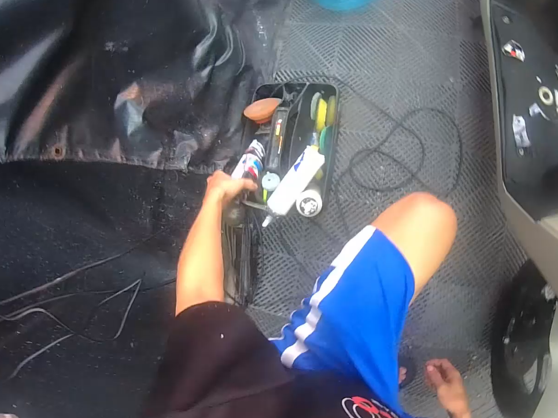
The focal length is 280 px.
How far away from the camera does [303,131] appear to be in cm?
76.2

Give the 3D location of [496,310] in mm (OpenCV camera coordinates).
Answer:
(618, 311, 610)

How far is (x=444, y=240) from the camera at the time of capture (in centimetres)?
38.0

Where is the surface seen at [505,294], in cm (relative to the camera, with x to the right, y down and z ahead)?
(63.5, 25.6, 59.5)

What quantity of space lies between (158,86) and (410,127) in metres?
0.653

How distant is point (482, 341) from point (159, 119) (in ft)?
3.354

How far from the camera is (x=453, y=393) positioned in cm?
36.7

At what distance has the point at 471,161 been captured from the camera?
0.655 m

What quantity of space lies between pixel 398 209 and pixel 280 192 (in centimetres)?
32.4

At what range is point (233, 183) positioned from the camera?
1.998 feet

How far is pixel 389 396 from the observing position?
1.238 ft

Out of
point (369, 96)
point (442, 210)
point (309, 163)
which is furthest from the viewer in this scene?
point (369, 96)

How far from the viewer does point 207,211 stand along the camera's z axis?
512 millimetres

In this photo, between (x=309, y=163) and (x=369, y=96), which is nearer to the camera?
(x=309, y=163)

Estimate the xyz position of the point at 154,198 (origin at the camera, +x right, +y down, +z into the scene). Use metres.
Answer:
(-0.270, -0.021, 0.568)

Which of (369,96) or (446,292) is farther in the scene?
(369,96)

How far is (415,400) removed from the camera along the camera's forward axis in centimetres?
68.7

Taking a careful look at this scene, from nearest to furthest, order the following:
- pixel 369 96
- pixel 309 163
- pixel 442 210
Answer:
pixel 442 210 < pixel 309 163 < pixel 369 96

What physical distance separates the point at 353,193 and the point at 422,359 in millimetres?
552

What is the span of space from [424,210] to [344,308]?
192 millimetres

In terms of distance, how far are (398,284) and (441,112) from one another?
584 millimetres

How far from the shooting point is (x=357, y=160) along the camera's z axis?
77.1 cm
